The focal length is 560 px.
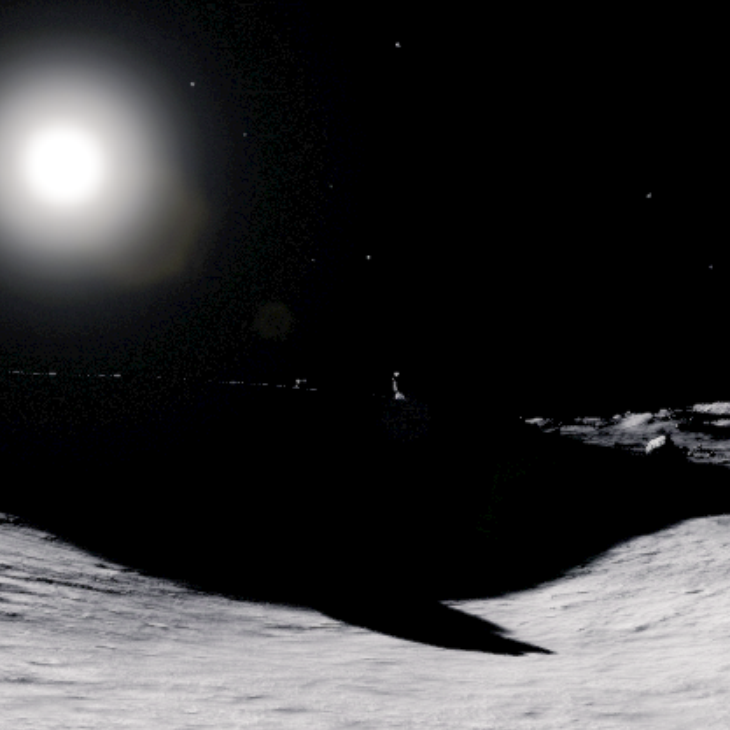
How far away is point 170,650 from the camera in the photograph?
43.2 feet

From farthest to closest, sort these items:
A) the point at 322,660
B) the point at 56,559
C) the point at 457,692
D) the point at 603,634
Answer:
the point at 56,559
the point at 603,634
the point at 322,660
the point at 457,692

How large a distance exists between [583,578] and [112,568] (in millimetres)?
21367

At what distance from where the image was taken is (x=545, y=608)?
2209cm

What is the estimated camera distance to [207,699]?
915cm

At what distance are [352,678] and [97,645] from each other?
6.04m

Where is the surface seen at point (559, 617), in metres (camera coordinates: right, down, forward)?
(6.80, 9.00, 20.44)

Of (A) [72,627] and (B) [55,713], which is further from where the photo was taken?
(A) [72,627]

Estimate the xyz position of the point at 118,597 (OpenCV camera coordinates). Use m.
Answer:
(-8.45, 7.94, 18.52)

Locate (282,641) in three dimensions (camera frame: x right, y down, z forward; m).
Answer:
(-2.41, 7.90, 15.84)

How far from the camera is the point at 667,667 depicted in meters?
13.2

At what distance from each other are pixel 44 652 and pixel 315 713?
256 inches

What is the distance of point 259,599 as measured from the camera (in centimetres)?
2220

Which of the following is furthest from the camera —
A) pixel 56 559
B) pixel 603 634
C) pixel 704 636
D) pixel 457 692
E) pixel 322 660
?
pixel 56 559

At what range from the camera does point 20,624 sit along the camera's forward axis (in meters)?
13.4

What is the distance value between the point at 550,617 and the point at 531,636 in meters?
2.89

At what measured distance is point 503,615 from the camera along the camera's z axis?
69.6ft

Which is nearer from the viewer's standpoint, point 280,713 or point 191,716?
point 191,716

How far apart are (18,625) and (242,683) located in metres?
6.74

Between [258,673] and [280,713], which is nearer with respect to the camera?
[280,713]

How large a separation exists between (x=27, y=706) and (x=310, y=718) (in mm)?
4160

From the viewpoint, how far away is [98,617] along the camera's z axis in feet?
51.1

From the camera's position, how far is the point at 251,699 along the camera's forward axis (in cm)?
941
